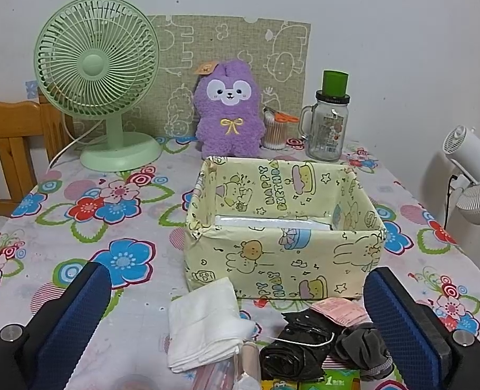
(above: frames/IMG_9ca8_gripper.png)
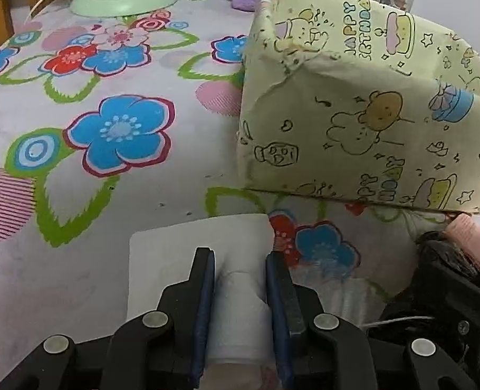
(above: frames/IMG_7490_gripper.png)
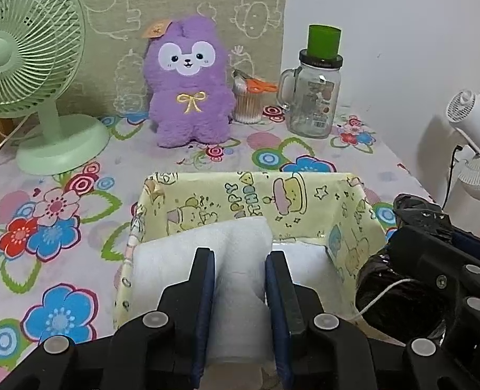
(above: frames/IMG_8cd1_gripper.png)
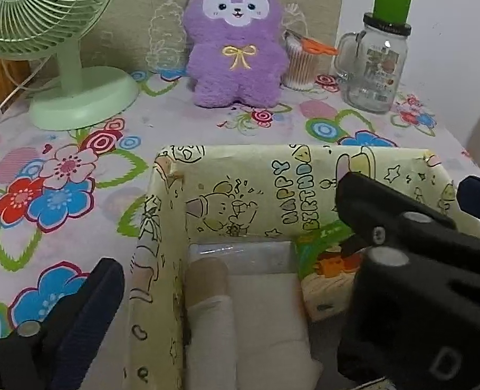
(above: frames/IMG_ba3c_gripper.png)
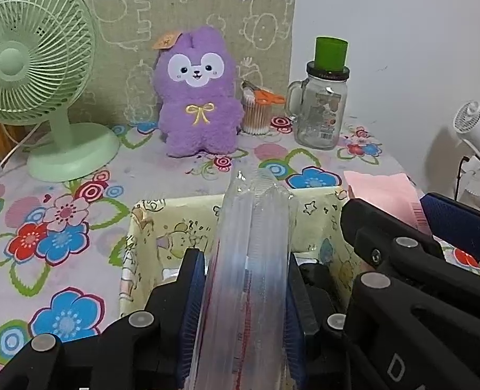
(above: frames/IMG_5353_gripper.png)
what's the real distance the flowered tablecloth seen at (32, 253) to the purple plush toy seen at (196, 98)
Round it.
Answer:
0.33 m
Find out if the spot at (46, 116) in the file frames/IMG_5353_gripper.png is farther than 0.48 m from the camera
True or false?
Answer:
false
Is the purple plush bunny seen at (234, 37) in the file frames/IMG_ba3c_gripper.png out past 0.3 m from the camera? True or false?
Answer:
true
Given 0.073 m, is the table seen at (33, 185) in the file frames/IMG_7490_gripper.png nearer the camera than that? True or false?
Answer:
false
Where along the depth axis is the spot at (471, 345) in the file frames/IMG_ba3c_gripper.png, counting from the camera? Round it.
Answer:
0.04 m
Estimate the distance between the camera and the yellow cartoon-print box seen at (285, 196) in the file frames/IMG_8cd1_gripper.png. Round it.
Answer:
0.30 m
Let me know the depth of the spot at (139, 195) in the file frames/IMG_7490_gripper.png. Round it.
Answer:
0.19 m
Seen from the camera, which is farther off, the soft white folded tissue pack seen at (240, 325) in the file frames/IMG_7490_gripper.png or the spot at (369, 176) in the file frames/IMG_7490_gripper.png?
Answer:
the spot at (369, 176) in the file frames/IMG_7490_gripper.png
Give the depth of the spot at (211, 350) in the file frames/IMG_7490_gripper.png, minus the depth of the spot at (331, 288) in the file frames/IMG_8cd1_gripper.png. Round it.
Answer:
-0.22 m
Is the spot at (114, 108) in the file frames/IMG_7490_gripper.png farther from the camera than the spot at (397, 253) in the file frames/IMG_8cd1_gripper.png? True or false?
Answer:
true
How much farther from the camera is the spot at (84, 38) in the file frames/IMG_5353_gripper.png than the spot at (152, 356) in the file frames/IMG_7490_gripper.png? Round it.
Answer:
0.26 m
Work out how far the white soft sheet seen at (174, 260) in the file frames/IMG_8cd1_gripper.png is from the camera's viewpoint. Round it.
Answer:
0.15 m
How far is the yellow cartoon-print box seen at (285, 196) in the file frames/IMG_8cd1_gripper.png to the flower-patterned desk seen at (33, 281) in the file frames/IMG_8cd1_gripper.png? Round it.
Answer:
0.28 m
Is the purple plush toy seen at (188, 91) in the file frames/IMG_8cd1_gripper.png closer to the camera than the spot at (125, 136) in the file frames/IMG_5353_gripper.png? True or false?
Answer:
true
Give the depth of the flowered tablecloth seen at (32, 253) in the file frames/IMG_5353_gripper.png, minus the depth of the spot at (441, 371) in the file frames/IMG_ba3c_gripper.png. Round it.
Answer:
0.29 m
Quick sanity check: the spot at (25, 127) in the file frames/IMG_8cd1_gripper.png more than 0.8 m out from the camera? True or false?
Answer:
false
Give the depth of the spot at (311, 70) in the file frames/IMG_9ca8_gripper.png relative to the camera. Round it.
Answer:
0.71 m
